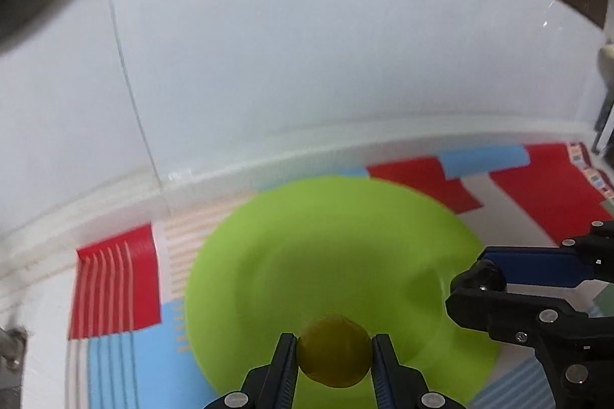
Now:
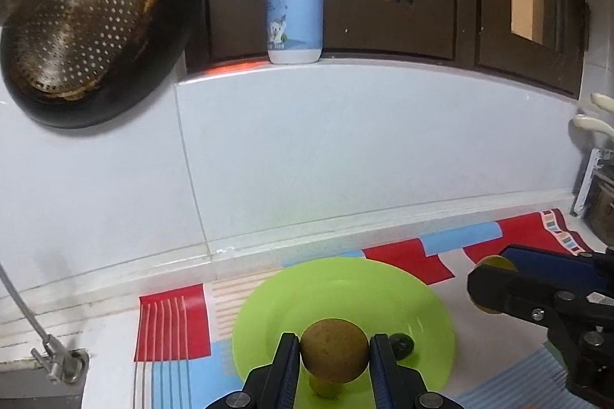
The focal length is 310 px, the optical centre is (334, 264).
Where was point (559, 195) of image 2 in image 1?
[583, 128]
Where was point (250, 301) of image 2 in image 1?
[211, 242]
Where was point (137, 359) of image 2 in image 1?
[73, 336]
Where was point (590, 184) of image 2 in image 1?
out of view
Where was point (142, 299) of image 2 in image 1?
[80, 252]
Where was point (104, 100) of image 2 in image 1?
[15, 1]
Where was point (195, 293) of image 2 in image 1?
[142, 237]
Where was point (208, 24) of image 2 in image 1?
out of view
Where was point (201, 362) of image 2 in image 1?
[149, 334]
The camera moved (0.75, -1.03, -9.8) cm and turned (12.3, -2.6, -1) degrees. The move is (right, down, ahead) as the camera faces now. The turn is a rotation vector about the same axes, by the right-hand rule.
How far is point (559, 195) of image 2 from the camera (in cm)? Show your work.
Same point in image 1: (583, 128)
Lens distortion: too large to triangulate
Estimated depth ≈ 50.5 cm
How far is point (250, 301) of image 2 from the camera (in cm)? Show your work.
Same point in image 1: (211, 242)
Lens distortion: too large to triangulate
Estimated depth ≈ 32.1 cm
